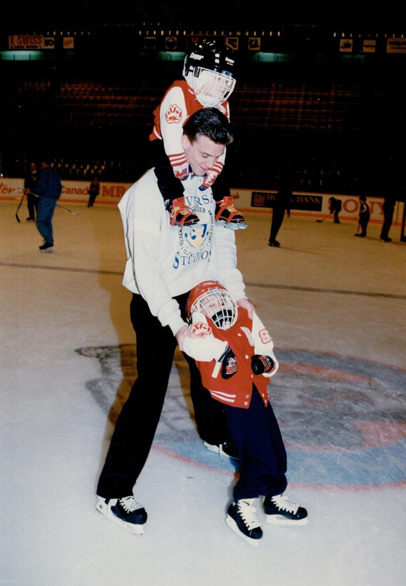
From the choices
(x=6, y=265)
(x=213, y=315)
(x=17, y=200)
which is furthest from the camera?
(x=17, y=200)

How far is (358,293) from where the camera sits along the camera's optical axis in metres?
6.45

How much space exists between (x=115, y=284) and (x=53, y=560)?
176 inches

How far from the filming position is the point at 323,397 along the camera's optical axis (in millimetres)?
3510

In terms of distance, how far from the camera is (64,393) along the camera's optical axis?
11.1ft

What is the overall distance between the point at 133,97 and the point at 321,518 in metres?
23.8

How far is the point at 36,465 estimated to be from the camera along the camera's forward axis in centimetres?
256

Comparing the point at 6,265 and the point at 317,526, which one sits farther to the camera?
the point at 6,265

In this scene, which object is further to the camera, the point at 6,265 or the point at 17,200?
the point at 17,200

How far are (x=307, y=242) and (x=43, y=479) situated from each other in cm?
924

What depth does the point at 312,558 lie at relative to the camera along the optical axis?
6.67ft

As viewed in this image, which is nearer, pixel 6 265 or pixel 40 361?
pixel 40 361

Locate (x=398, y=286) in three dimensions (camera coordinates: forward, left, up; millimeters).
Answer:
(6914, -2219, 71)

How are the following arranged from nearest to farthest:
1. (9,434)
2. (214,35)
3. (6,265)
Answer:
1. (9,434)
2. (6,265)
3. (214,35)

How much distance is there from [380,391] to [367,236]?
9.41 m

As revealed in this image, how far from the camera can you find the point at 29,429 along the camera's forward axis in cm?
290

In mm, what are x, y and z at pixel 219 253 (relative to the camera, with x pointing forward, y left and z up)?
(2393, -64, 156)

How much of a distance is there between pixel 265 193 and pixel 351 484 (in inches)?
639

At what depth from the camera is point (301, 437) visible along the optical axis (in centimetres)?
298

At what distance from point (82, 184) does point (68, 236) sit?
8805 mm

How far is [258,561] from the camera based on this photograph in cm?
201

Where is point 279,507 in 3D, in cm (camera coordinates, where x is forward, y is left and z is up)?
(224, -28, -79)

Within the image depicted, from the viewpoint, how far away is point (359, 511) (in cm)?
233
